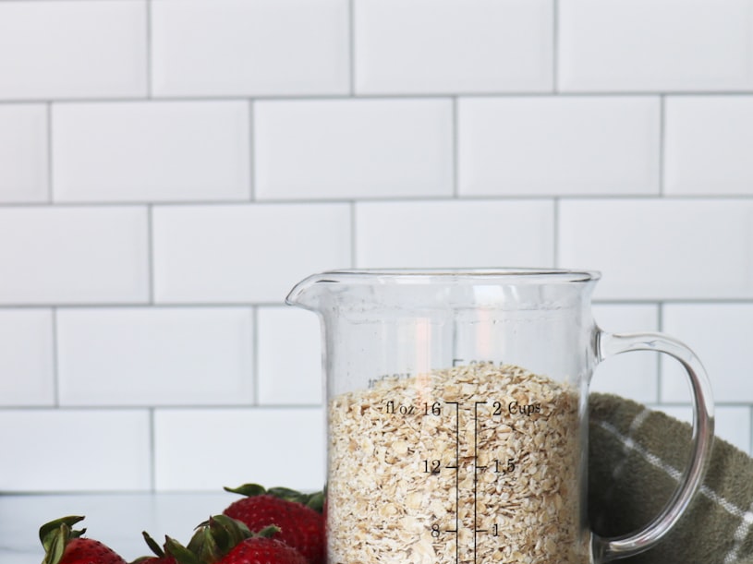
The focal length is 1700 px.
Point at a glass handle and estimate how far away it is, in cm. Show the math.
Pixel: (697, 439)
Endpoints: (650, 546), (673, 338)
Size in pixels = sqrt((673 - 650)^2 + (546 - 338)^2) = 209 px
Real size: about 7.6 cm
Distance from the camera = focal length * real size / size in pixels = 1700 * 7.6 / 209 = 61.8 cm
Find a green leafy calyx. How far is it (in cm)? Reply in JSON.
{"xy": [208, 547], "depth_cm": 56.2}
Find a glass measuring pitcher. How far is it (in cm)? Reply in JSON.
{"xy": [467, 453], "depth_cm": 56.7}
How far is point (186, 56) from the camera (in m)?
0.87
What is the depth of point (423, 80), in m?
0.86
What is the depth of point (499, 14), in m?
0.85
